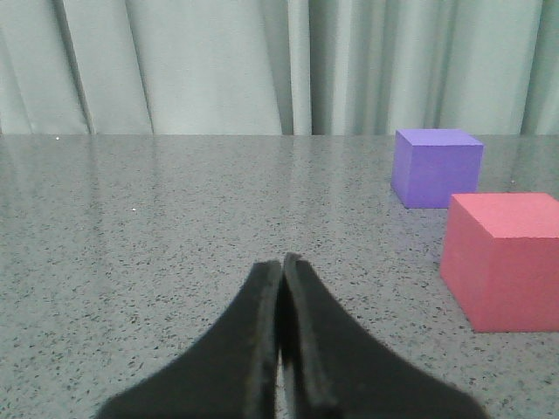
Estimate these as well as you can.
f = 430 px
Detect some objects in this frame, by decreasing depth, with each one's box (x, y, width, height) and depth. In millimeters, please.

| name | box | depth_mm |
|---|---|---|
| white curtain | [0, 0, 559, 134] | 622 |
| purple block | [391, 129, 93, 79] | 378 |
| red block | [440, 193, 119, 139] | 223 |

